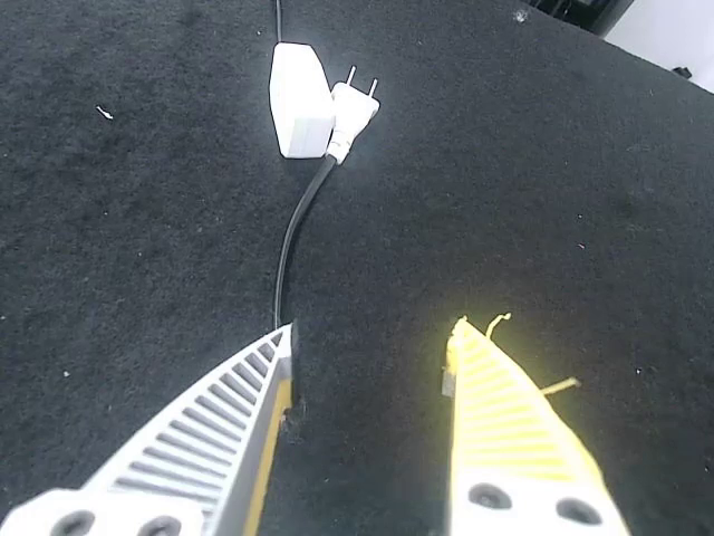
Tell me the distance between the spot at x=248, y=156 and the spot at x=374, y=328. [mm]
96 mm.

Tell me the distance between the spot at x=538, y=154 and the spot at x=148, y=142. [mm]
204 mm.

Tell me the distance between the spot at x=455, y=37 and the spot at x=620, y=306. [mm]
189 mm.

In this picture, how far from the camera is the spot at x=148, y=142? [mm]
219 mm.

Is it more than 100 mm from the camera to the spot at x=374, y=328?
Yes.

